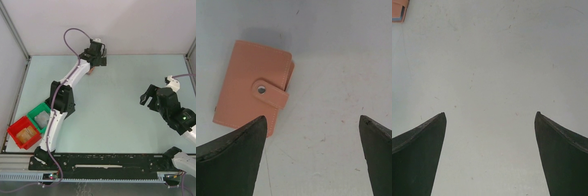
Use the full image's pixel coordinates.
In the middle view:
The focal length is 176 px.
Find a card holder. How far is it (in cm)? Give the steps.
Position in the image: (250, 92)
Endpoints: (224, 79), (287, 97)
Size in the image = √((287 - 224)² + (97 - 79)²) = 66 px
Actual size ≈ 7.7 cm
Distance = focal length · actual size / size in the image = 176 · 7.7 / 66 = 20.5 cm
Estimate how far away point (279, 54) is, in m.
0.21
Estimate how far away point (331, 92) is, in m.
0.23
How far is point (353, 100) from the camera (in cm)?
23.3
